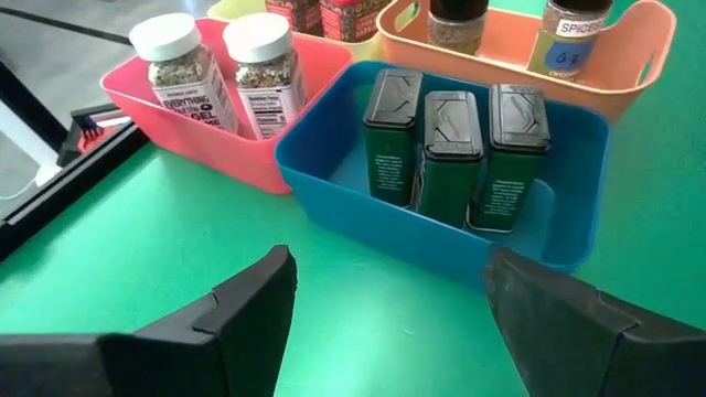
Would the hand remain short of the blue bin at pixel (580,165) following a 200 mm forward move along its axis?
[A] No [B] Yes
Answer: A
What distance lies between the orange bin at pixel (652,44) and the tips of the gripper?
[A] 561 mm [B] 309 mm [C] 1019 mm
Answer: B
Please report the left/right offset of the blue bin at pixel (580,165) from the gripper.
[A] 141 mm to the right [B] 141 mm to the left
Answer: A
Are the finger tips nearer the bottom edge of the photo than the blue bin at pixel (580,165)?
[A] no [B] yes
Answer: B
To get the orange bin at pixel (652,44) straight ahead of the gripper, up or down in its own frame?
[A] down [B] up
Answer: B
